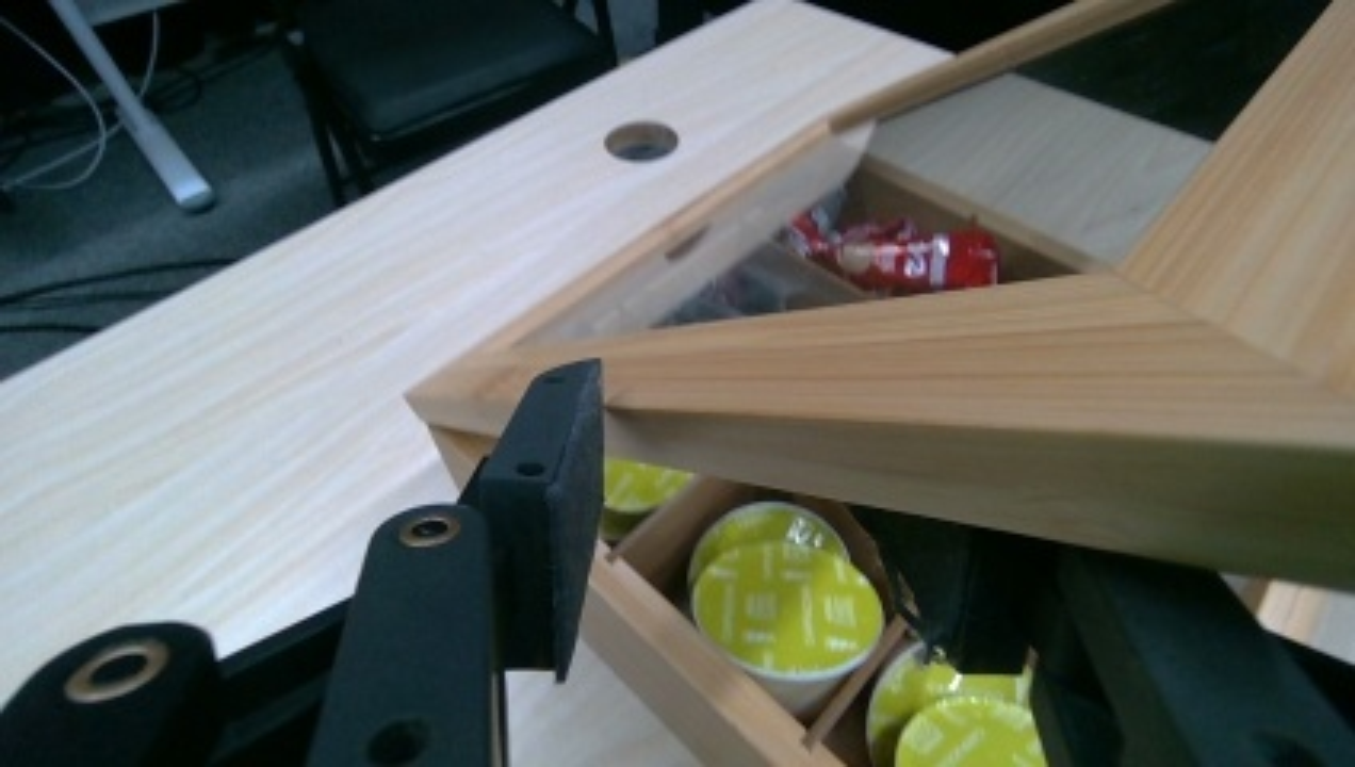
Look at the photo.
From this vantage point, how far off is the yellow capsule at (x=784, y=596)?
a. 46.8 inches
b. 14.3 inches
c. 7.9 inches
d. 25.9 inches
c. 7.9 inches

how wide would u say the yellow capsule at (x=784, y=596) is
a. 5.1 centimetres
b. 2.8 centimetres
a. 5.1 centimetres

